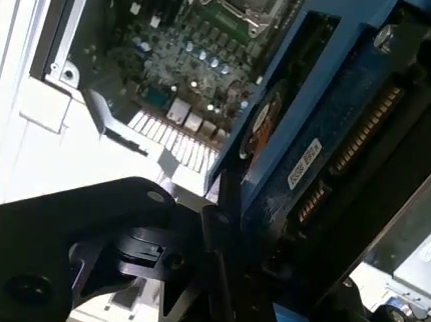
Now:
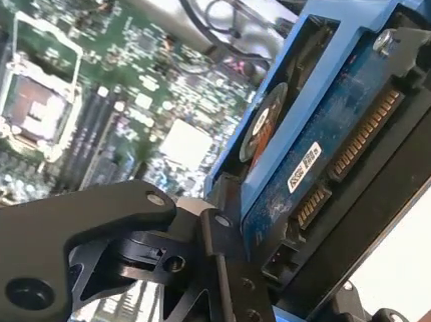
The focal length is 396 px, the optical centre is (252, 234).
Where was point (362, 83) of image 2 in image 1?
moved
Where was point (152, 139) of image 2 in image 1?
hidden
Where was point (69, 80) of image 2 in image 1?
out of view
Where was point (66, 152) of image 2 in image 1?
[275, 24]
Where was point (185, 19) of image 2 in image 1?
out of view
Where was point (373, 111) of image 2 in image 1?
moved
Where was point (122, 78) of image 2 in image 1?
out of view
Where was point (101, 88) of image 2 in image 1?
out of view
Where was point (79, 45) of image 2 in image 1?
out of view
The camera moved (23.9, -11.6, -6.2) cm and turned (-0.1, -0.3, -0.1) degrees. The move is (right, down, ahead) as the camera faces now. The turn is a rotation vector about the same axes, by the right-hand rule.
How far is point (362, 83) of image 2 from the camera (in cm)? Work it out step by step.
Same point in image 1: it moved, so can't triangulate
Estimated depth: about 9.8 cm
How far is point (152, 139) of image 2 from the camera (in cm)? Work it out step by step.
Same point in image 1: hidden, so can't triangulate
Estimated depth: about 44.9 cm
